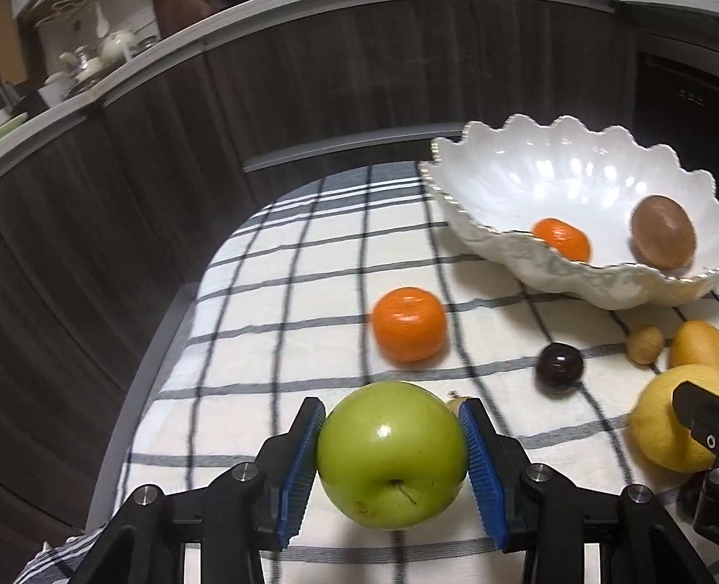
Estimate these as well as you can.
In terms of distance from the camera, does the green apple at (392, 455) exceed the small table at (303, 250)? no
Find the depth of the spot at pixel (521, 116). 33.2 centimeters
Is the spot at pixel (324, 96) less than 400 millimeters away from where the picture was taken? no
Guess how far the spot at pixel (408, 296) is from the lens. 20.3 centimeters
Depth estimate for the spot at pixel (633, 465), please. 12.3 centimeters
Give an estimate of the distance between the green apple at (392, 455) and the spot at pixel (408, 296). 12.7 centimeters
